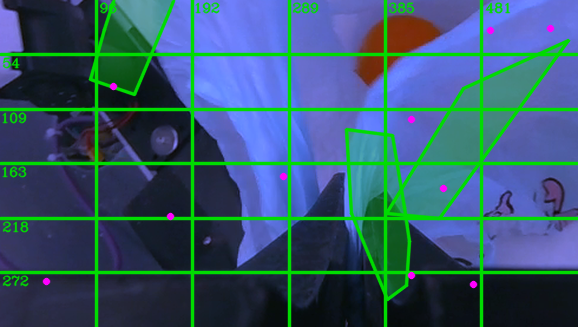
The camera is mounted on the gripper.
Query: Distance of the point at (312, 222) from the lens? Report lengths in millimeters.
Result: 105 millimetres
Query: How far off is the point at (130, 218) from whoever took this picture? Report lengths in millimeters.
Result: 543 millimetres
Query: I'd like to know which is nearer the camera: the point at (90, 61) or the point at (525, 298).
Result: the point at (525, 298)
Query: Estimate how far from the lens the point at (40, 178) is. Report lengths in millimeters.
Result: 594 millimetres
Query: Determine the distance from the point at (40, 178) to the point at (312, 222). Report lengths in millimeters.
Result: 558 millimetres
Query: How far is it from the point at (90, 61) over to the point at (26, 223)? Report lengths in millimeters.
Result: 243 millimetres
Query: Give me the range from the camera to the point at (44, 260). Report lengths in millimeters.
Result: 589 millimetres
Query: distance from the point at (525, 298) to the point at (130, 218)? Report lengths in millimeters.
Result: 540 millimetres
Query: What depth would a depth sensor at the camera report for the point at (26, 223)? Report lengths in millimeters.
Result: 600 millimetres
